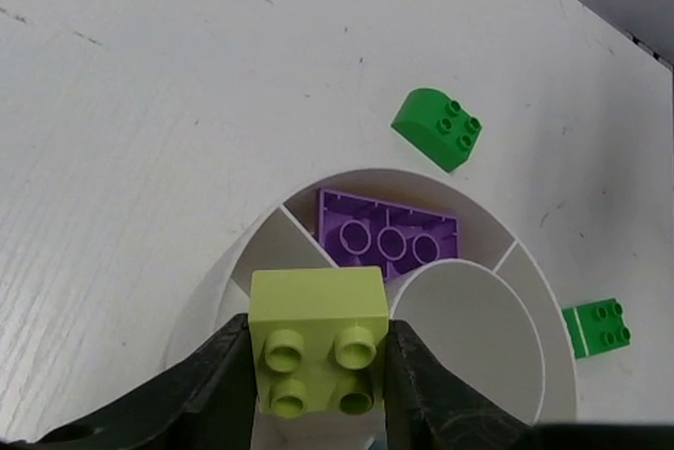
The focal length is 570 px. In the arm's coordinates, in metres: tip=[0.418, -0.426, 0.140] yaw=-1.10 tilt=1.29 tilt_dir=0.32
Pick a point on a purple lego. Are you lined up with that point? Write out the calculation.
Purple lego: pixel (390, 237)
Going straight down, the gripper lands at: (322, 329)
Offset right in the image ≈ 0.046 m
Offset up in the image ≈ 0.052 m
Image right, in the arm's axes = (cos(yaw), sin(yaw)) = (cos(-1.10), sin(-1.10)) = (0.454, -0.891)
Image up, in the arm's axes = (-sin(yaw), cos(yaw)) = (0.891, 0.454)
Move = offset right * image right + offset up * image up = 0.046 * (0.454, -0.891) + 0.052 * (0.891, 0.454) = (0.067, -0.017) m
Target = tip + move = (0.418, -0.426) + (0.067, -0.017) = (0.485, -0.443) m
Distance to move = sqrt(0.067^2 + (-0.017)^2) = 0.069 m
Lined up (within 0.02 m)? 0.069 >= 0.02, so no
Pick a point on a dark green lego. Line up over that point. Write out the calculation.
Dark green lego: pixel (432, 121)
Going straight down, the gripper lands at: (322, 329)
Offset right in the image ≈ 0.114 m
Offset up in the image ≈ 0.164 m
Image right, in the arm's axes = (cos(yaw), sin(yaw)) = (cos(-1.10), sin(-1.10)) = (0.454, -0.891)
Image up, in the arm's axes = (-sin(yaw), cos(yaw)) = (0.891, 0.454)
Move = offset right * image right + offset up * image up = 0.114 * (0.454, -0.891) + 0.164 * (0.891, 0.454) = (0.198, -0.027) m
Target = tip + move = (0.418, -0.426) + (0.198, -0.027) = (0.616, -0.453) m
Distance to move = sqrt(0.198^2 + (-0.027)^2) = 0.200 m
Lined up before moving (within 0.02 m)? 0.200 >= 0.02, so no
